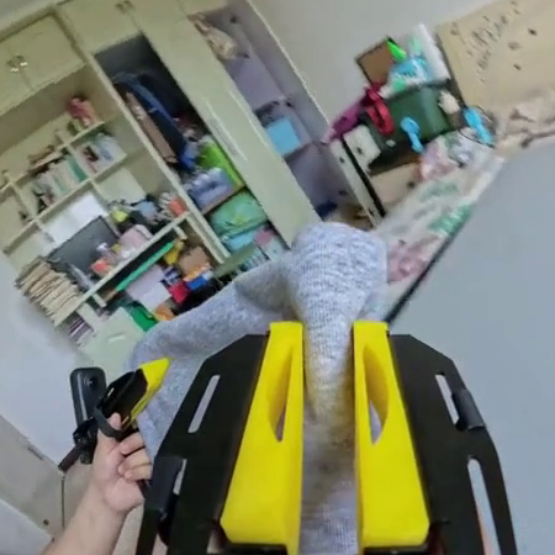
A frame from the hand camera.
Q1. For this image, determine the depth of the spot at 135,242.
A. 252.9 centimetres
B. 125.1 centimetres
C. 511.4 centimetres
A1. A

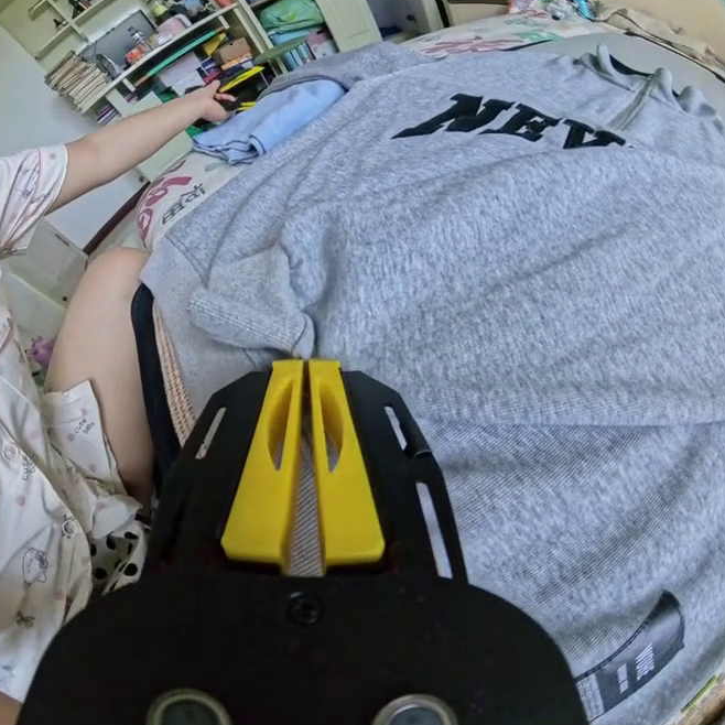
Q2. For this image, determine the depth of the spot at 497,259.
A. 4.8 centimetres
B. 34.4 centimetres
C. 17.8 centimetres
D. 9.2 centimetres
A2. C

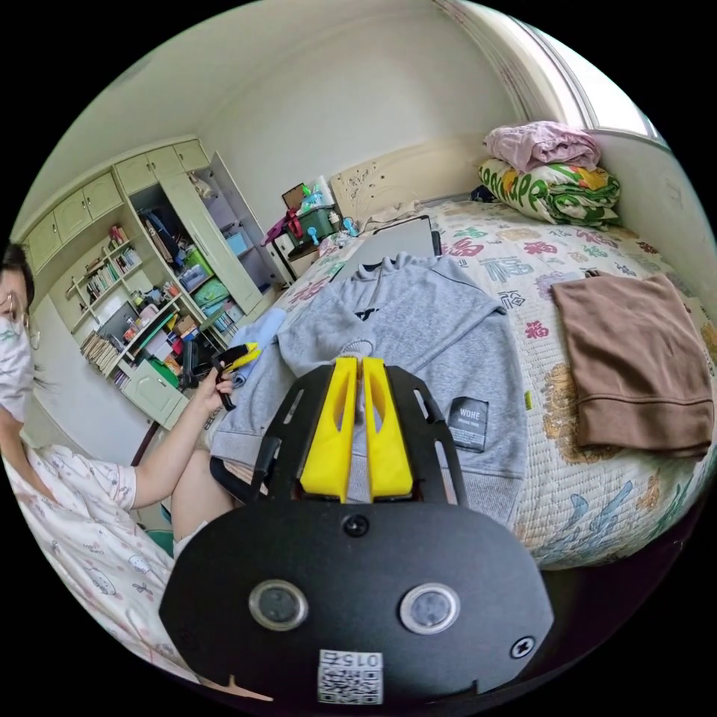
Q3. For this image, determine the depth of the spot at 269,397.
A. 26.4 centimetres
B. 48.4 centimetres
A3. B

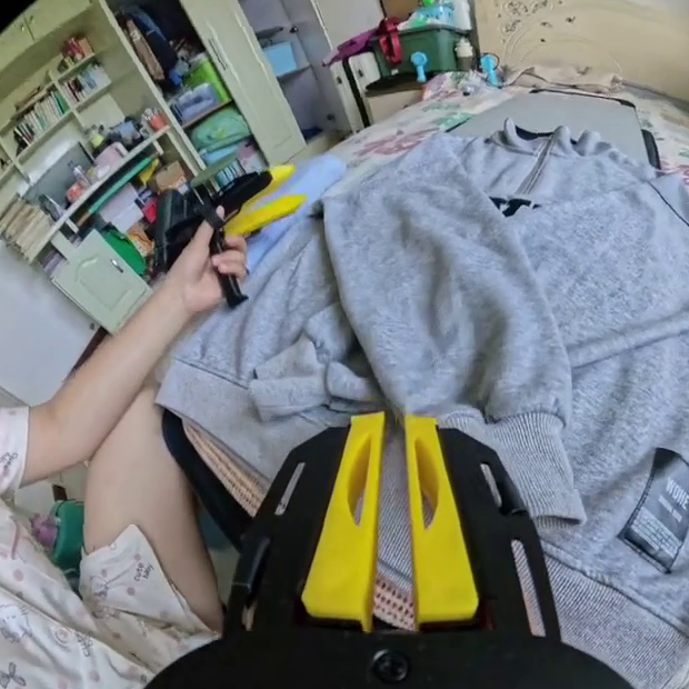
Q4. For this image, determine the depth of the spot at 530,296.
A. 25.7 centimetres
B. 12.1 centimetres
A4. A

